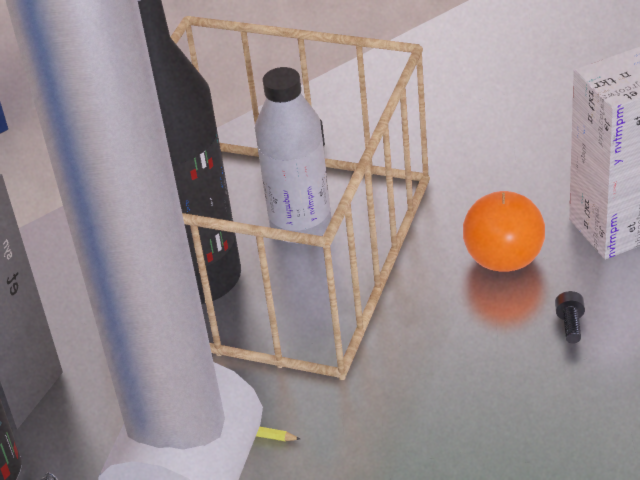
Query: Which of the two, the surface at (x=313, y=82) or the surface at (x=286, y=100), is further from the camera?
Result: The surface at (x=313, y=82) is the more distant one.
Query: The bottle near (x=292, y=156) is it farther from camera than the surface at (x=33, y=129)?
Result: no
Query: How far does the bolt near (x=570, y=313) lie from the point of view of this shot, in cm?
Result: 117 centimeters, roughly.
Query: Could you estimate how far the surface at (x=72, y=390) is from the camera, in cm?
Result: Roughly 118 centimeters.
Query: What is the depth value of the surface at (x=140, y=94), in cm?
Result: About 73 centimeters.
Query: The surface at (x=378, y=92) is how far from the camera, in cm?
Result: Somewhere near 143 centimeters.
